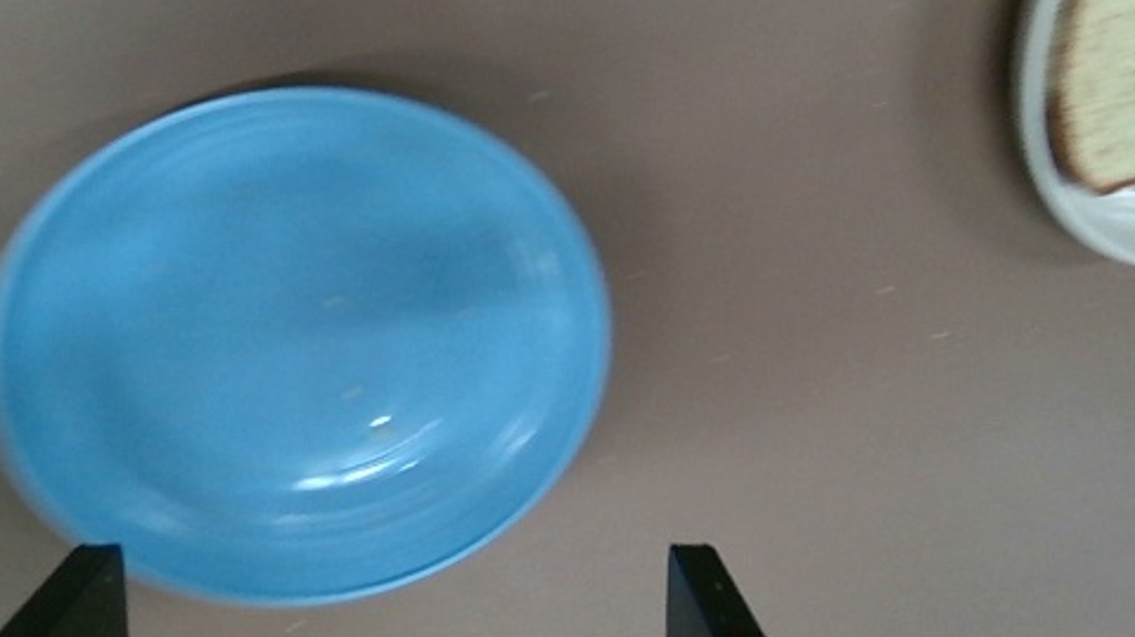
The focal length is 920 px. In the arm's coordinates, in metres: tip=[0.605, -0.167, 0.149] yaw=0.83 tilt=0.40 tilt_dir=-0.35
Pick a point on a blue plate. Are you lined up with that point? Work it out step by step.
Blue plate: at (297, 337)
Where the gripper would land: (347, 204)
Error right in the image ≈ -0.021 m
Error up in the image ≈ -0.049 m
Image right, in the arm's axes = (cos(yaw), sin(yaw)) = (cos(0.83), sin(0.83)) = (0.675, 0.738)
Image up, in the arm's axes = (-sin(yaw), cos(yaw)) = (-0.738, 0.675)
Move = error right × image right + error up × image up = -0.021 × (0.675, 0.738) + (-0.049) × (-0.738, 0.675) = (0.022, -0.049) m
Target = tip + move = (0.605, -0.167) + (0.022, -0.049) = (0.627, -0.216) m
Length of the move = √(0.022² + (-0.049)²) = 0.054 m
Lined up (within 0.02 m)? 0.054 ≥ 0.02, so no
